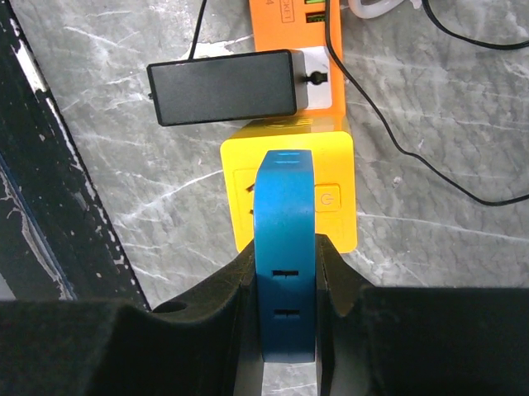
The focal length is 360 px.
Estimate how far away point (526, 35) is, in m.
0.213
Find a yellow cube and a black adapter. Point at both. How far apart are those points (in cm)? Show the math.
Yellow cube: pixel (317, 134), depth ~ 15.5 cm
Black adapter: pixel (241, 86), depth ~ 16.6 cm
Gap in the image plane ~ 4.2 cm
Depth gap = 16.6 - 15.5 = 1.1 cm
Total distance = sqrt(gap in the image plane**2 + depth gap**2) = sqrt(4.2**2 + 1.1**2) = 4.3 cm
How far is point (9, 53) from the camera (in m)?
0.247
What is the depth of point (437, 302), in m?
0.034
